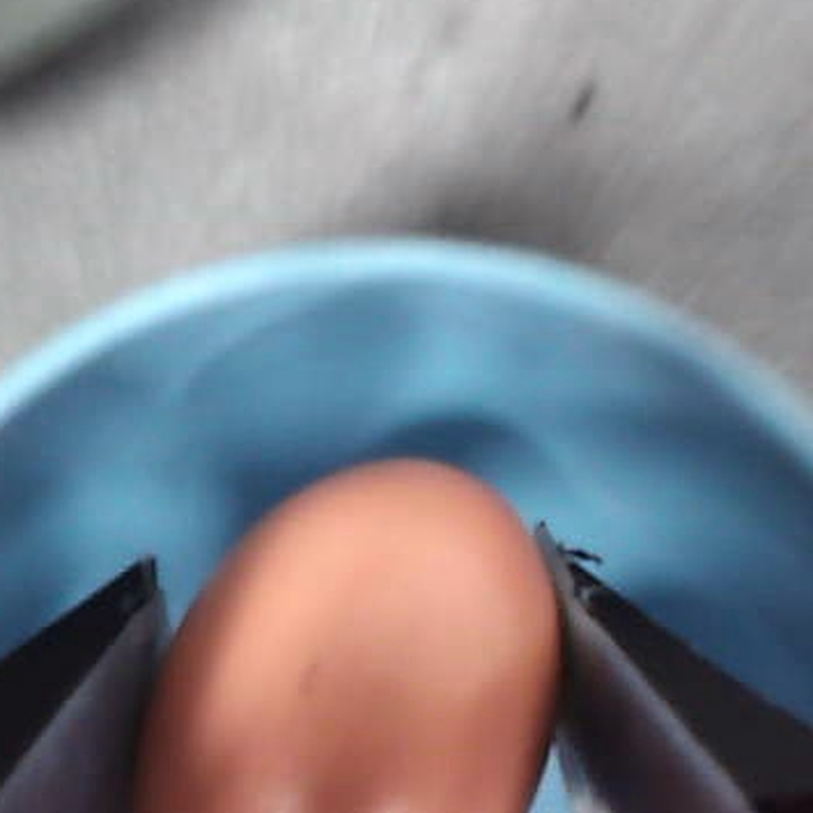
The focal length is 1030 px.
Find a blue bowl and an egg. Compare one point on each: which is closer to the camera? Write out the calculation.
Blue bowl: pixel (256, 375), depth ≈ 12.3 cm
Egg: pixel (359, 685), depth ≈ 9.7 cm
Compare the depths: 9.7 < 12.3
Closer: egg
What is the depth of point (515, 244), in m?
0.16
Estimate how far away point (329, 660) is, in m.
0.10
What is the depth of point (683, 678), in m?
0.10
